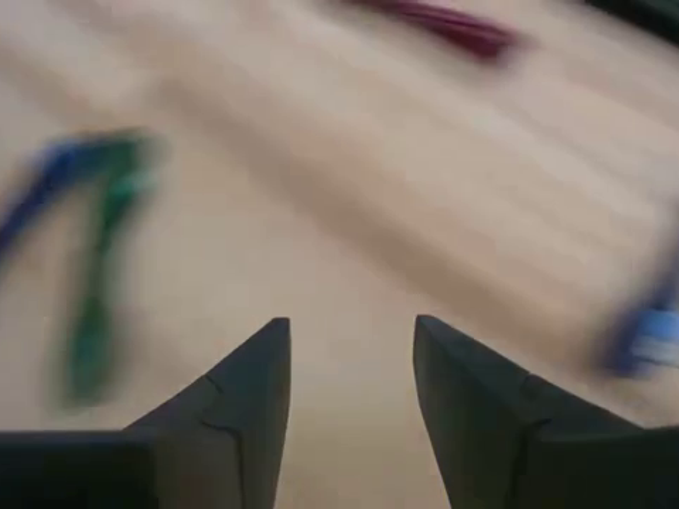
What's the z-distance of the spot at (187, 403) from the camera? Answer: Around 63mm
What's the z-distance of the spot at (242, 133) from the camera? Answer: Around 300mm
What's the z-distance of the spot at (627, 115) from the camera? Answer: Around 325mm
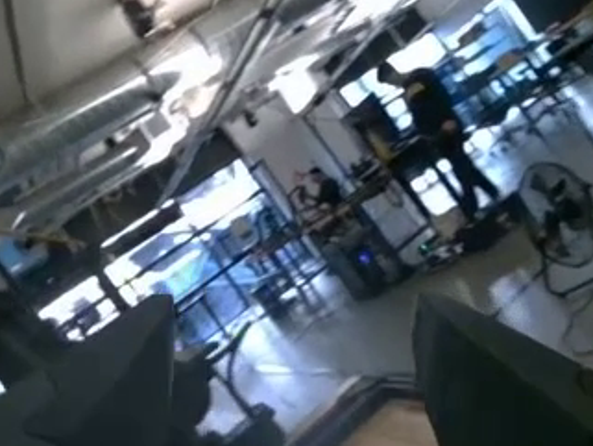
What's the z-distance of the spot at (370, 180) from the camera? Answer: Around 4775mm
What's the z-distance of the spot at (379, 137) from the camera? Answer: Around 4713mm
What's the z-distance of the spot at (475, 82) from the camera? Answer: Around 4404mm
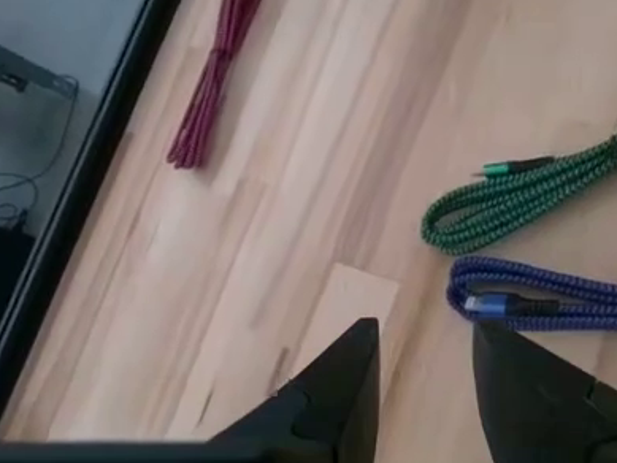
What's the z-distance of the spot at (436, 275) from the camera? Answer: Around 230mm
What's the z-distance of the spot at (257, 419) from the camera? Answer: Around 65mm
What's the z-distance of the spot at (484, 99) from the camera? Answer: Around 242mm
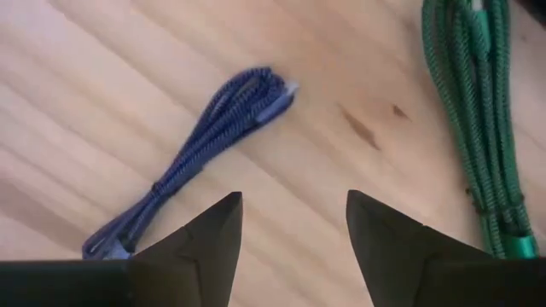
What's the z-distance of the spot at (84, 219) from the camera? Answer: Around 186mm
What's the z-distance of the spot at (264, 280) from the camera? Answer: Around 189mm
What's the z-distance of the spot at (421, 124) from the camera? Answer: Around 146mm
